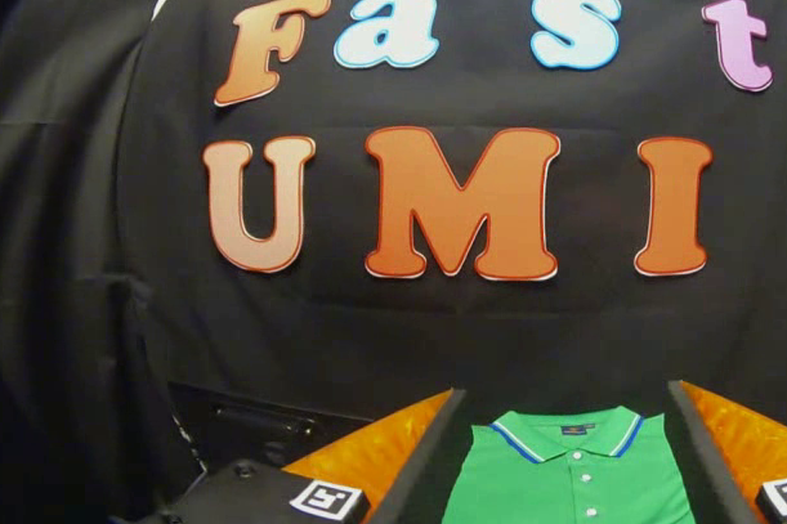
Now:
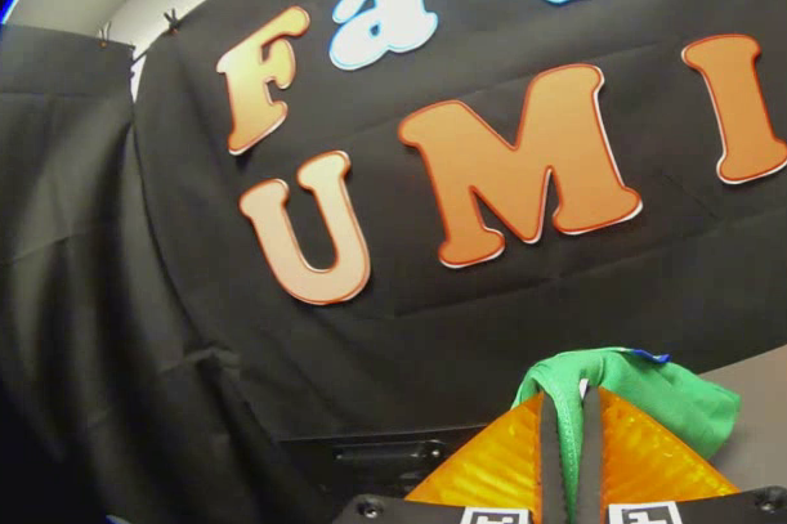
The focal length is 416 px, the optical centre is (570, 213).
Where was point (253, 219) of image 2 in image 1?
[210, 170]
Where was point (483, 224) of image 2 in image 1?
[412, 246]
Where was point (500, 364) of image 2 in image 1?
[389, 372]
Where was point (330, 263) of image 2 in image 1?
[265, 234]
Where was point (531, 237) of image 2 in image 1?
[450, 270]
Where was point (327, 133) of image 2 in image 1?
[305, 117]
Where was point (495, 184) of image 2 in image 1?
[434, 215]
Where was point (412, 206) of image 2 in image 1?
[356, 210]
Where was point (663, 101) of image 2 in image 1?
[607, 184]
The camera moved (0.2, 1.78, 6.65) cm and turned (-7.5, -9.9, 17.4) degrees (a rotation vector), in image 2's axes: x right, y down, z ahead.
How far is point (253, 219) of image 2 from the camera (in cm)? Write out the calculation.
In image 1: (210, 170)
Lens distortion: too large to triangulate
Estimated depth: about 69.7 cm
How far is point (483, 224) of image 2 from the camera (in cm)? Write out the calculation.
In image 1: (412, 246)
Lens distortion: too large to triangulate
Estimated depth: about 69.7 cm
